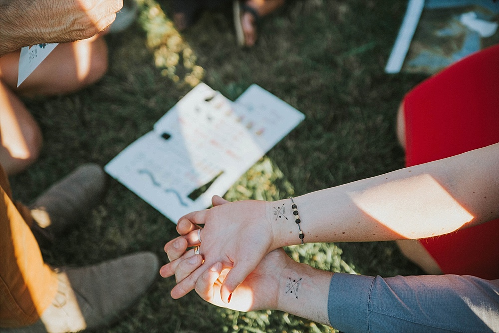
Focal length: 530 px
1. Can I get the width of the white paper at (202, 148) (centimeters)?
Probably around 17.4 cm.
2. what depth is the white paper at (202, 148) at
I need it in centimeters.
It's about 91.0 cm away.
